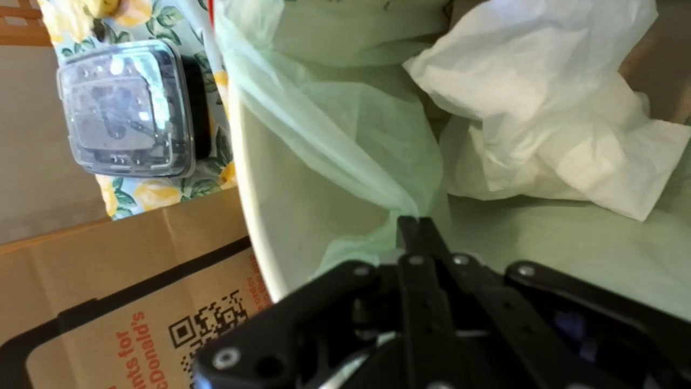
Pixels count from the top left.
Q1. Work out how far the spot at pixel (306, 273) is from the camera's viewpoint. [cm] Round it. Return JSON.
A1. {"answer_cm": 17}

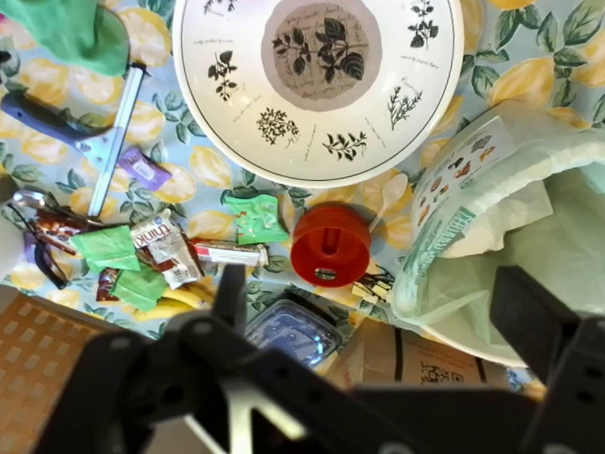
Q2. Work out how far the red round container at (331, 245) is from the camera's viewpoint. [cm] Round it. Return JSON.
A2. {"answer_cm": 76}

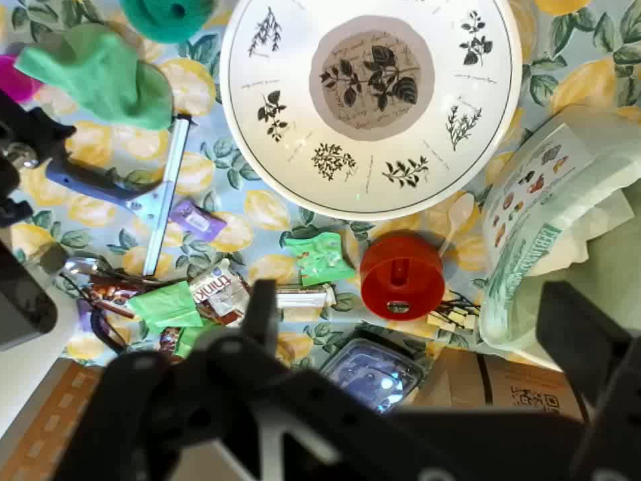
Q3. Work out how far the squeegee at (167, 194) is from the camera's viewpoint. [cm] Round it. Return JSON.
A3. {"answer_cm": 73}

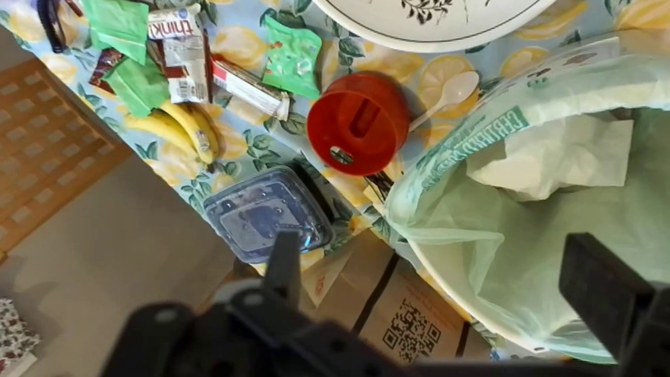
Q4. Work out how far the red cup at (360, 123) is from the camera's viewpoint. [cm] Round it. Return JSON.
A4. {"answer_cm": 67}

